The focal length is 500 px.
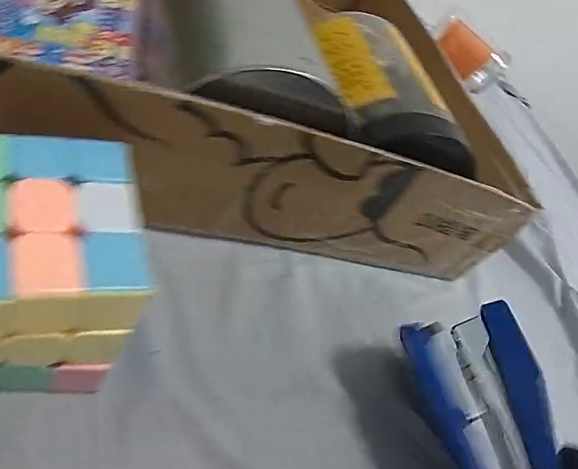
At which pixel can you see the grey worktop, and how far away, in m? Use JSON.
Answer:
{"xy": [250, 370], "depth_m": 0.189}

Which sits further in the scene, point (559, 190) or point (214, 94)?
point (559, 190)

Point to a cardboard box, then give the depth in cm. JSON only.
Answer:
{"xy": [338, 208], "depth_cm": 21.8}

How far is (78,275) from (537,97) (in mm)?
986

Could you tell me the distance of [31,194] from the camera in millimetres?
118

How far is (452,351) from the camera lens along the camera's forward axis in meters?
0.19

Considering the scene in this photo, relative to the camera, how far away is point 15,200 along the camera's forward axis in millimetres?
114

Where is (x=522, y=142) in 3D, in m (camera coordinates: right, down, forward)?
(0.302, -0.133, 0.614)

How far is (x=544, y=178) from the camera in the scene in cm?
57.2

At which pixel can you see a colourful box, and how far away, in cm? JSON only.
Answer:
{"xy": [38, 0], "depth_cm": 20.4}

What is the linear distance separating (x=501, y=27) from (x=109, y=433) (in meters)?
0.84

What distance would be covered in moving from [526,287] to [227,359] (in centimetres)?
27.4

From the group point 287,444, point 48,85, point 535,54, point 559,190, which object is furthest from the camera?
point 535,54

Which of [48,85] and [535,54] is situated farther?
[535,54]

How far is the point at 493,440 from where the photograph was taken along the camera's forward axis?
0.552 feet

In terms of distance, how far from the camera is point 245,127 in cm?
16.9

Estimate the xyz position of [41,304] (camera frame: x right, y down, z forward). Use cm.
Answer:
(-5.8, 1.3, 10.6)

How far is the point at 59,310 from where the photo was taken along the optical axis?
0.363ft

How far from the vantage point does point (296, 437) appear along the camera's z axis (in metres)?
0.18

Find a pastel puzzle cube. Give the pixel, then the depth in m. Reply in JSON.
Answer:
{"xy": [38, 252], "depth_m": 0.110}

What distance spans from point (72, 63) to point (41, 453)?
14.9 cm

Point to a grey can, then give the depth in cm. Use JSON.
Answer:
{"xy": [241, 6], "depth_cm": 19.6}

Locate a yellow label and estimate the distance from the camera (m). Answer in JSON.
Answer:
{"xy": [380, 84], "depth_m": 0.226}
